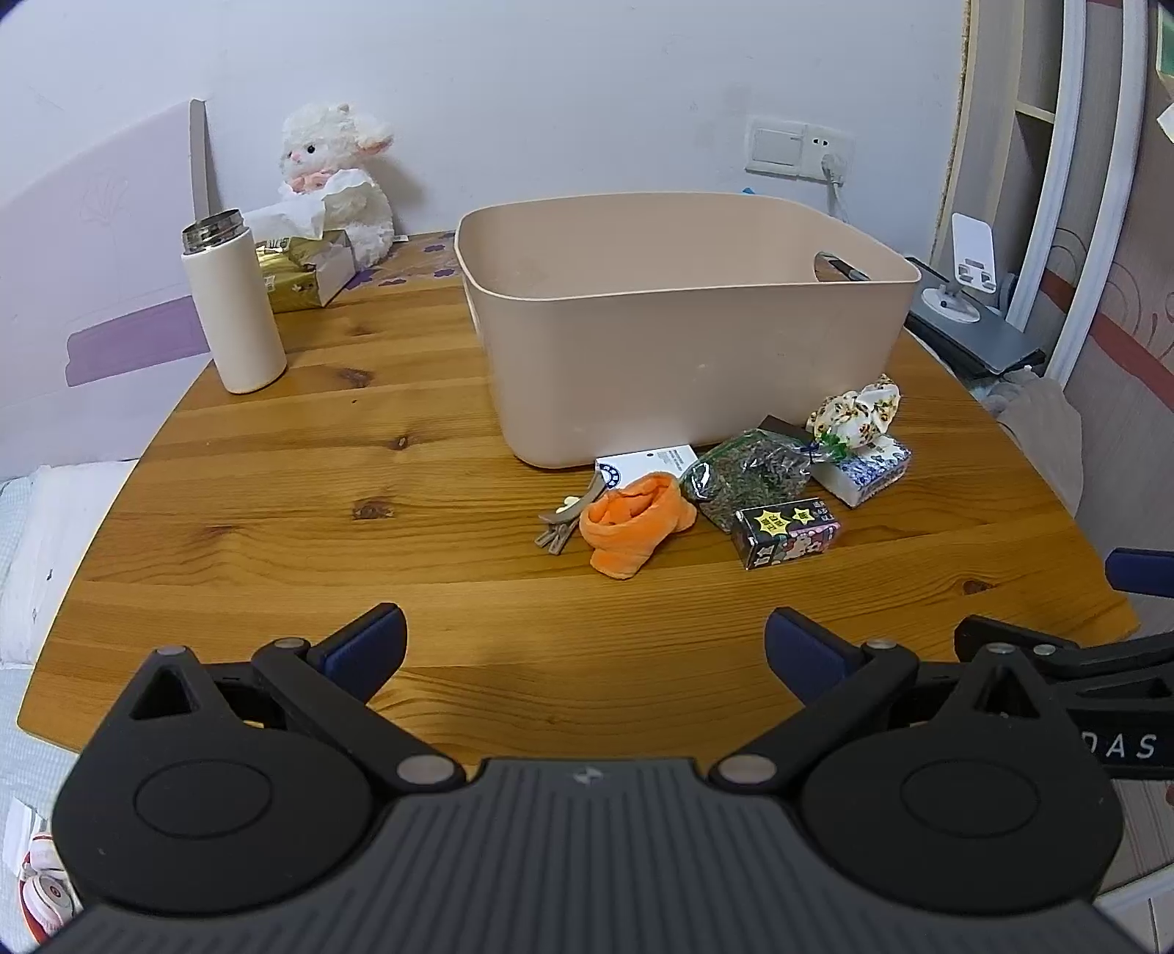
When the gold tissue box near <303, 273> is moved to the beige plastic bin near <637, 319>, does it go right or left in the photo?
Right
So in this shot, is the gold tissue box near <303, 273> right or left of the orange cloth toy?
Left
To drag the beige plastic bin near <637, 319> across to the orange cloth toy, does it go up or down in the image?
Down
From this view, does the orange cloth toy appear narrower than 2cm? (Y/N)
N
